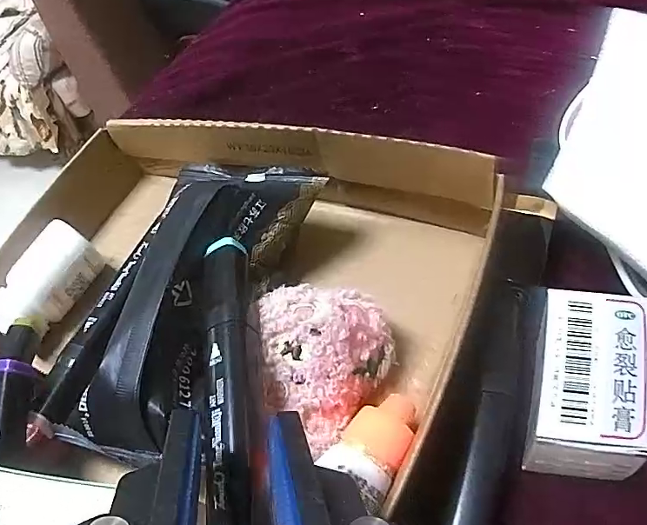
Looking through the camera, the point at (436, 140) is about 9.8 inches away.
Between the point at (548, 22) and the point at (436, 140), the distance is 5.1 inches.
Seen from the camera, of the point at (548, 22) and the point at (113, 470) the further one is the point at (548, 22).
